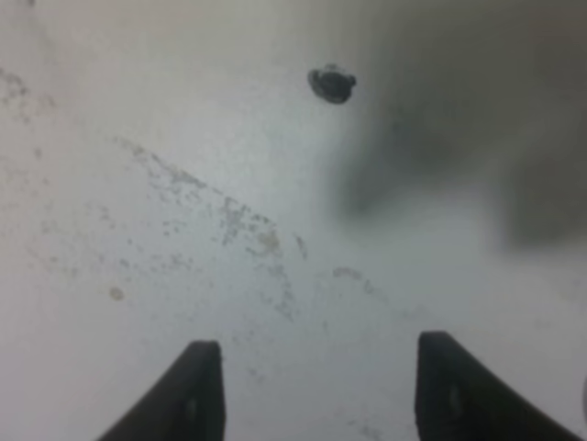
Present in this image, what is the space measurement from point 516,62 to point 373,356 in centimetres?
9.6

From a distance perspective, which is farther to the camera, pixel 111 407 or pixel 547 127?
pixel 111 407

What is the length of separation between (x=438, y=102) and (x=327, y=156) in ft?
0.104

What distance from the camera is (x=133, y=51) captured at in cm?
15.1

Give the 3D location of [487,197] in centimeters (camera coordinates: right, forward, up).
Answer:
(5.0, 14.6, 0.6)

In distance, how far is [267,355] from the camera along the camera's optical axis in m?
0.189

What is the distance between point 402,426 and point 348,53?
12.3 centimetres

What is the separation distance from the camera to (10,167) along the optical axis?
0.179 m

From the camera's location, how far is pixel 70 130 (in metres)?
0.167

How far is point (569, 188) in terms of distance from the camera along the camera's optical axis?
0.140m

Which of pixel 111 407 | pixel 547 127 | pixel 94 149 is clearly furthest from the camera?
pixel 111 407

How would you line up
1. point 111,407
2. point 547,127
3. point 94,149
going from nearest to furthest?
point 547,127, point 94,149, point 111,407

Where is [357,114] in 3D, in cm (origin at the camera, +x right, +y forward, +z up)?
(1.6, 14.4, 2.8)

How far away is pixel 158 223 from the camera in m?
0.175

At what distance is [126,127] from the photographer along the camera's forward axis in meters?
0.162

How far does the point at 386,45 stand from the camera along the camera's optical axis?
0.134 metres

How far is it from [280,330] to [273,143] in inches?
2.52

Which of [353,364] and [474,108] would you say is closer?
[474,108]

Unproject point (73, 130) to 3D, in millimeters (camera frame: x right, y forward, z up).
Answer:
(-66, 167, 27)

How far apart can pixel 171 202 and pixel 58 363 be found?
0.092m

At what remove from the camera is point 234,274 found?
17.7 centimetres

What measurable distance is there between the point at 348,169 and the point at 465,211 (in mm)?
33
